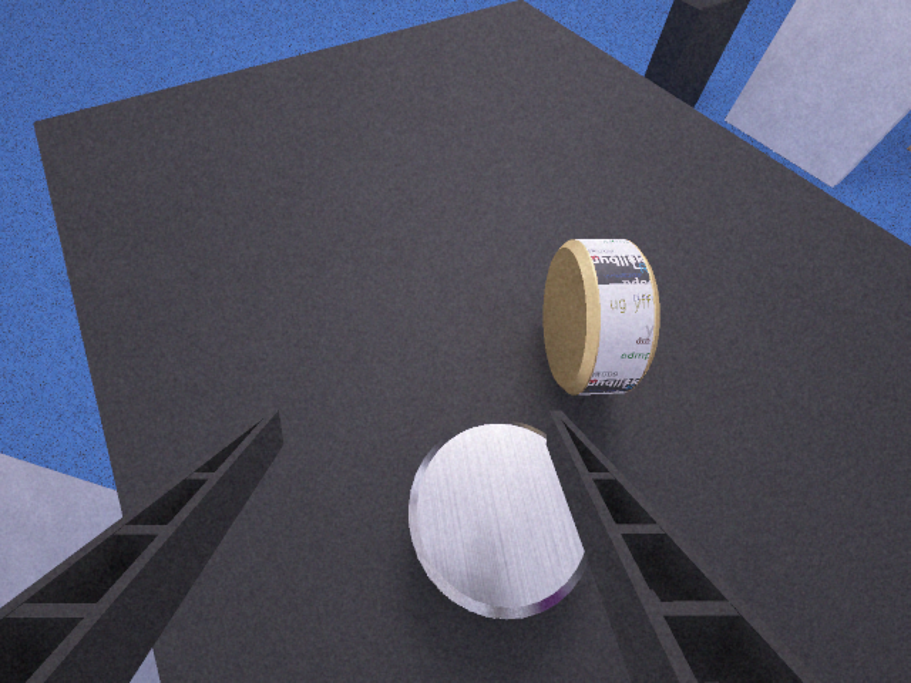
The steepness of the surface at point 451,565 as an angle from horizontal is 0°.
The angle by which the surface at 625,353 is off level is 58°.
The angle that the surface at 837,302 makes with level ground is 0°.
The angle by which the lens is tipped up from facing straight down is 31°.
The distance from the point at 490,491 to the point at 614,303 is 10.3 centimetres.
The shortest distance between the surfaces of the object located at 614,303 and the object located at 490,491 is 2.9 centimetres.
